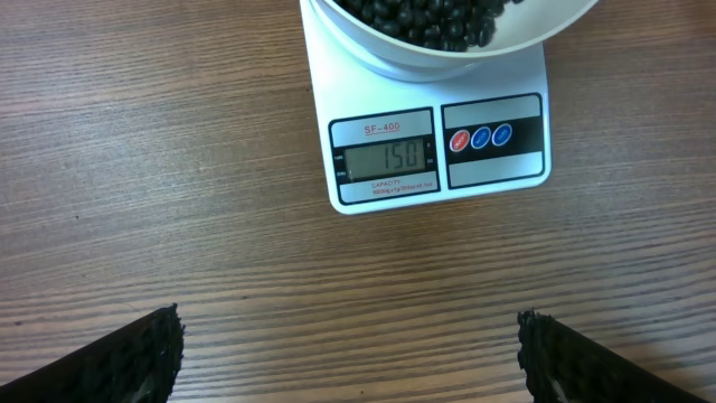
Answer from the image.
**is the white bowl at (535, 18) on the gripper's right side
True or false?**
true

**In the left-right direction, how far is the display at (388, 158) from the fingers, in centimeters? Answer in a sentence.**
The sideways correction needed to align the end effector with the display at (388, 158) is 2.0 centimeters to the right.

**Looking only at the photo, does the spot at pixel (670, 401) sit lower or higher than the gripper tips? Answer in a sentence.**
In the photo, the spot at pixel (670, 401) appears lower than the gripper tips.

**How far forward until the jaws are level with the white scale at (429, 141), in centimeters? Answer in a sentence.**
Depth-wise, along the approach, the white scale at (429, 141) lies in front of the fingers by 16.0 centimeters.

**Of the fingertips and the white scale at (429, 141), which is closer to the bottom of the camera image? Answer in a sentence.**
The fingertips are nearer the bottom of the camera image than the white scale at (429, 141).

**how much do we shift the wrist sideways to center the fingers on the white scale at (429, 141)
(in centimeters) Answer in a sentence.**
To line the gripper up with the white scale at (429, 141), it needs to move 4.6 centimeters to the right.

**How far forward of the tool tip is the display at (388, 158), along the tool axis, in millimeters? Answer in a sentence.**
Only counting the approach direction, the display at (388, 158) is forward of the fingertip plane by 155 millimeters.

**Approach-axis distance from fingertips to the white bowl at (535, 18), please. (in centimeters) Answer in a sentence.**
The forward distance from the fingertips along the approach axis to the white bowl at (535, 18) is 14.0 centimeters.

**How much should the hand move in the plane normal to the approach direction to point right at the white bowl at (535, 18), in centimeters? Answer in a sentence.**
The alignment correction needed for the white bowl at (535, 18) in the tool frame is 9.2 centimeters to the right and 7.6 centimeters up.

